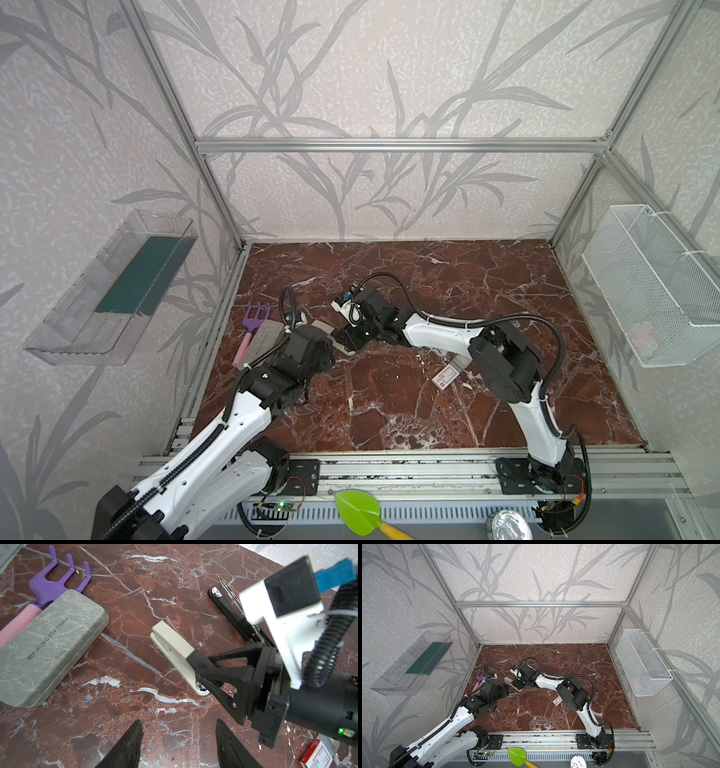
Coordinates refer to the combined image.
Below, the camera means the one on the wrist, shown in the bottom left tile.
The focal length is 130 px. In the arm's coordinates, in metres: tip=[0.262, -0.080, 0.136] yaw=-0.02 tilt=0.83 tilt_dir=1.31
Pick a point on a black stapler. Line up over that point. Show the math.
Black stapler: pixel (226, 608)
Where the gripper would land: (157, 713)
Gap right in the image: about 0.158 m
Gap up in the image: about 0.221 m
Image right, in the arm's axes = (cos(yaw), sin(yaw)) = (cos(-0.02), sin(-0.02)) = (1.000, -0.020)
Image up, in the arm's axes = (-sin(yaw), cos(yaw)) = (0.020, 1.000)
Move = gap right * image right + gap up * image up = 0.158 * (1.000, -0.020) + 0.221 * (0.020, 1.000) = (0.162, 0.218) m
Target = tip + move = (0.262, -0.080) + (0.162, 0.218) = (0.424, 0.138) m
Length of the move = sqrt(0.162^2 + 0.218^2) = 0.272 m
Lined up before the move (within 0.02 m)? 0.272 >= 0.02, so no
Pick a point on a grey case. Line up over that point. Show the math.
Grey case: pixel (48, 645)
Where the gripper would land: (157, 713)
Gap right in the image: about -0.156 m
Gap up in the image: about 0.087 m
Image right, in the arm's axes = (cos(yaw), sin(yaw)) = (cos(-0.02), sin(-0.02)) = (1.000, -0.020)
Image up, in the arm's axes = (-sin(yaw), cos(yaw)) = (0.020, 1.000)
Move = gap right * image right + gap up * image up = -0.156 * (1.000, -0.020) + 0.087 * (0.020, 1.000) = (-0.154, 0.090) m
Target = tip + move = (0.262, -0.080) + (-0.154, 0.090) = (0.108, 0.010) m
Length of the move = sqrt((-0.154)^2 + 0.090^2) = 0.178 m
Lined up before the move (within 0.02 m)? 0.178 >= 0.02, so no
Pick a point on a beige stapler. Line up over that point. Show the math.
Beige stapler: pixel (172, 643)
Where the gripper would land: (157, 713)
Gap right in the image: about 0.015 m
Gap up in the image: about 0.101 m
Image right, in the arm's axes = (cos(yaw), sin(yaw)) = (cos(-0.02), sin(-0.02)) = (1.000, -0.020)
Image up, in the arm's axes = (-sin(yaw), cos(yaw)) = (0.020, 1.000)
Move = gap right * image right + gap up * image up = 0.015 * (1.000, -0.020) + 0.101 * (0.020, 1.000) = (0.017, 0.101) m
Target = tip + move = (0.262, -0.080) + (0.017, 0.101) = (0.279, 0.021) m
Length of the move = sqrt(0.017^2 + 0.101^2) = 0.102 m
Lined up before the move (within 0.02 m)? 0.102 >= 0.02, so no
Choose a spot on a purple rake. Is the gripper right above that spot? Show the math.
Purple rake: pixel (50, 589)
Where the gripper would land: (157, 713)
Gap right in the image: about -0.194 m
Gap up in the image: about 0.190 m
Image right, in the arm's axes = (cos(yaw), sin(yaw)) = (cos(-0.02), sin(-0.02)) = (1.000, -0.020)
Image up, in the arm's axes = (-sin(yaw), cos(yaw)) = (0.020, 1.000)
Move = gap right * image right + gap up * image up = -0.194 * (1.000, -0.020) + 0.190 * (0.020, 1.000) = (-0.190, 0.194) m
Target = tip + move = (0.262, -0.080) + (-0.190, 0.194) = (0.072, 0.114) m
Length of the move = sqrt((-0.190)^2 + 0.194^2) = 0.272 m
Lined up (within 0.02 m)? 0.272 >= 0.02, so no
